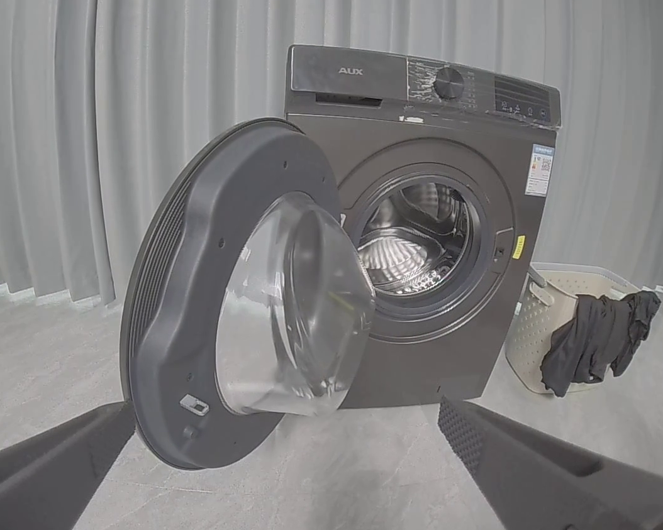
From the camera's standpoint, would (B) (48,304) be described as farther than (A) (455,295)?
Yes

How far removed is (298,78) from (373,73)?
134mm

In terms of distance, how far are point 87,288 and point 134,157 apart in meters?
0.571

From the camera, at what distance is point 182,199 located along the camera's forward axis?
0.798 feet

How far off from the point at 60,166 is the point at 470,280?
1326 mm

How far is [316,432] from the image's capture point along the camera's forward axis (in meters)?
0.775

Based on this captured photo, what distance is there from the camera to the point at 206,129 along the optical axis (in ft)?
3.167

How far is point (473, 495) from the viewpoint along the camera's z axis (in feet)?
2.077

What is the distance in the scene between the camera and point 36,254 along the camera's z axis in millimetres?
987

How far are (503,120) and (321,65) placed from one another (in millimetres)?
376

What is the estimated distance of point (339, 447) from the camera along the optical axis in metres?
0.740

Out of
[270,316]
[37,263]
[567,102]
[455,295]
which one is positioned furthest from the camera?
[567,102]

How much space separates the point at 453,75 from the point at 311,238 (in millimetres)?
438

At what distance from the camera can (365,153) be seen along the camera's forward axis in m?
0.588

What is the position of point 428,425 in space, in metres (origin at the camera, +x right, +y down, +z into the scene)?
(0.264, 0.425, 0.828)

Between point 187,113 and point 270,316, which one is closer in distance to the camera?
point 270,316

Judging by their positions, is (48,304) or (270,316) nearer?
(270,316)

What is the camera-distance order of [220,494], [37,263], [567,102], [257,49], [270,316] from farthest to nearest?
[567,102], [37,263], [257,49], [220,494], [270,316]

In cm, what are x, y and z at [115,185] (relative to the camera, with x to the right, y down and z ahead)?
(-74.4, -27.1, 96.1)

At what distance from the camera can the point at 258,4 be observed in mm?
843

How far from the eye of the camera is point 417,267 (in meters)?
0.900

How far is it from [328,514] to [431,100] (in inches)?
32.34

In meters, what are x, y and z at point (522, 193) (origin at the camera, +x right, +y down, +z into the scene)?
(0.420, -0.147, 0.666)
